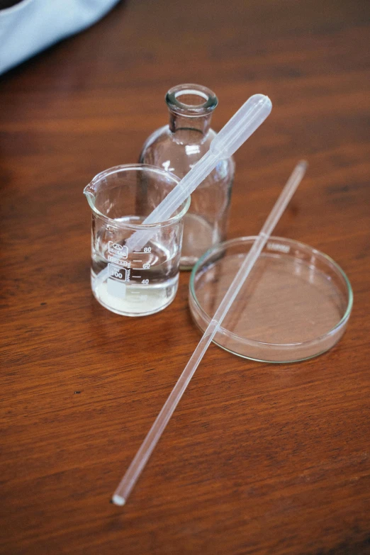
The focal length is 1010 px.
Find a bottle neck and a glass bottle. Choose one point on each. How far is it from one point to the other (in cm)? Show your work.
Bottle neck: at (190, 111), depth ~ 55.3 cm
Glass bottle: at (184, 157), depth ~ 57.7 cm
Gap in the image plane ~ 2.2 cm
Depth gap = 57.7 - 55.3 = 2.4 cm
Distance = sqrt(gap in the image plane**2 + depth gap**2) = sqrt(2.2**2 + 2.4**2) = 3.3 cm
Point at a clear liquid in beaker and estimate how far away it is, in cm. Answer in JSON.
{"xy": [134, 277], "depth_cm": 55.0}
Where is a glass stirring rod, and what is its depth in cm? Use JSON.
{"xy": [205, 339], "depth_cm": 53.9}
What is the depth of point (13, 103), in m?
0.717
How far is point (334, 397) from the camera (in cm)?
52.9
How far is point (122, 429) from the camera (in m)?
0.501
